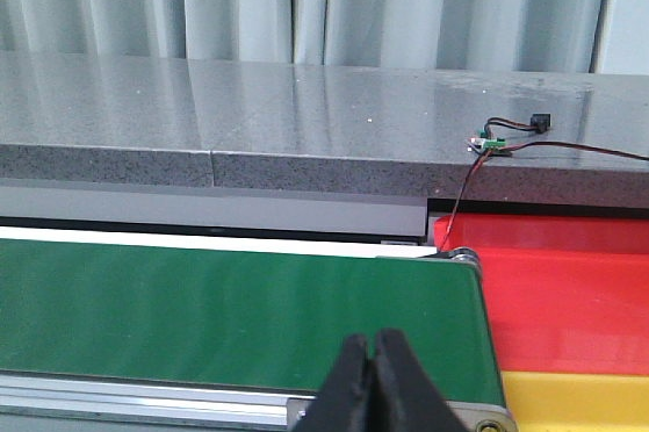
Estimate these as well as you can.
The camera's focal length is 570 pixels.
Taken left-right from the claw, the red tray at (589, 295) is located 19.3 cm right.
The axial distance from the jaws to the red tray at (589, 295) is 36.4 cm.
